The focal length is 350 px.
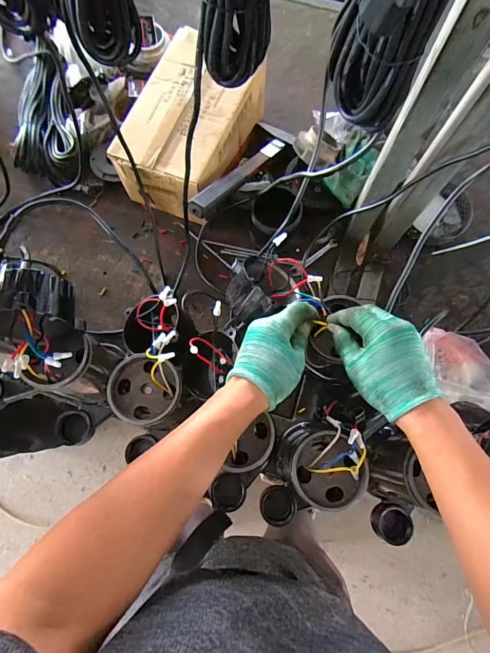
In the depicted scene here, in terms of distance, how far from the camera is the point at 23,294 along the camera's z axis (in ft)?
1.215

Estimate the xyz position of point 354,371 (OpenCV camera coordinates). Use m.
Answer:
(0.120, 0.050, 0.380)

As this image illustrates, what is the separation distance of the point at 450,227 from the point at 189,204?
1.678 feet

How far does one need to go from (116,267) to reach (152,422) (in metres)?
0.381

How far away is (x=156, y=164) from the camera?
1.940ft

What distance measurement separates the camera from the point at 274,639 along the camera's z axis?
293mm

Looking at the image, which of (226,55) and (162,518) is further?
(226,55)

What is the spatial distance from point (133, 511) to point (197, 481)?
64mm

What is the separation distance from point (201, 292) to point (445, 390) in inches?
18.04

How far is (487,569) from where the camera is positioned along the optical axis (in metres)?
0.292

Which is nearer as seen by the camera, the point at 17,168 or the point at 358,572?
the point at 17,168

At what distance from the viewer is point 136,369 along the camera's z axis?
0.459 m

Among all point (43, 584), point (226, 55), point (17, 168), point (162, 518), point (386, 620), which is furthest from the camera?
point (386, 620)

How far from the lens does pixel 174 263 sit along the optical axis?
2.304ft

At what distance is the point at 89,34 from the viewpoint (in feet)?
1.174

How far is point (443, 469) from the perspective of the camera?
324mm

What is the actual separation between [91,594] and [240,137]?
28.54 inches

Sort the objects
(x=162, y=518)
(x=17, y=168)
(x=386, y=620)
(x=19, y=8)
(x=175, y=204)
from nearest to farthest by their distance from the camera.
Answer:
(x=162, y=518), (x=19, y=8), (x=175, y=204), (x=17, y=168), (x=386, y=620)

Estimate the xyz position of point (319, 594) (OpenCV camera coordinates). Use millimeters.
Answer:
(77, 280, 363)

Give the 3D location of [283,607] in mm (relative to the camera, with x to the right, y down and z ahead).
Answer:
(36, 262, 325)

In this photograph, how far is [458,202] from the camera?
68.3cm

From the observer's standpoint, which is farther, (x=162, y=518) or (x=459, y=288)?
(x=459, y=288)

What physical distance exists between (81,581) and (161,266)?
1.724 feet
